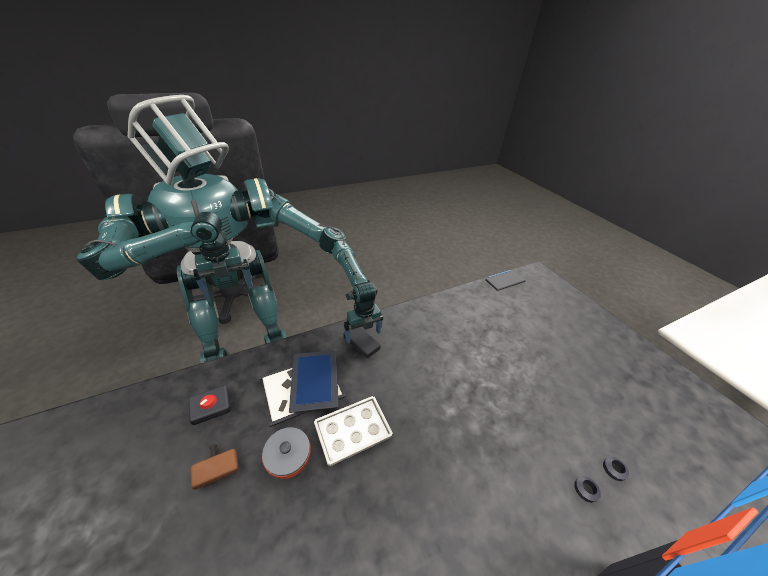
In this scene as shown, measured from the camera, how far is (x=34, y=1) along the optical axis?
2237 mm

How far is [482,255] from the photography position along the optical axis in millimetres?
3061

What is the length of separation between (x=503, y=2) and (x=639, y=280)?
3.40m

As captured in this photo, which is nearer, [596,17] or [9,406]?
[9,406]

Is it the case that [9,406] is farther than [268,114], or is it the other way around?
[268,114]

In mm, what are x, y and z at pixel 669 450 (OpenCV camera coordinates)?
(854, 486, 950)

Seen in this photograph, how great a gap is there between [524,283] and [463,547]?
111.1 cm

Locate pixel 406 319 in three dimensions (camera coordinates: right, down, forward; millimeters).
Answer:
(92, 129, 1301)

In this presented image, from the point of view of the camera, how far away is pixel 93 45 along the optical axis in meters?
2.48

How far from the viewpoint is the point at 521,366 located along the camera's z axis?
1.15 metres

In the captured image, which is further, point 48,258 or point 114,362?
point 48,258

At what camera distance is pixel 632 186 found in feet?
11.28

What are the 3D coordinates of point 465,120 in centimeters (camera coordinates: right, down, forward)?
(111.1, -228.4, 433.1)

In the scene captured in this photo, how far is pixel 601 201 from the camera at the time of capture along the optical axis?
3.77m

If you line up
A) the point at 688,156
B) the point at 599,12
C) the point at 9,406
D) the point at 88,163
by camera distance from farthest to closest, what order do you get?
the point at 599,12
the point at 688,156
the point at 9,406
the point at 88,163

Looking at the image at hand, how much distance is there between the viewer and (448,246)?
3.15 m

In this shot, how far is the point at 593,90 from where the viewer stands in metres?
3.55

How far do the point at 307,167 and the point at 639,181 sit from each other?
11.997 feet

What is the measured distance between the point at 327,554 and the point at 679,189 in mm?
4126

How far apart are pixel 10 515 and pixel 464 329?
136.6 centimetres

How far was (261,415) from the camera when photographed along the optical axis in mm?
965

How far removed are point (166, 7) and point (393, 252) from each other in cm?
267.0

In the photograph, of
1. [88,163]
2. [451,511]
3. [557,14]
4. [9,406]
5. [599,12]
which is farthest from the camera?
[557,14]
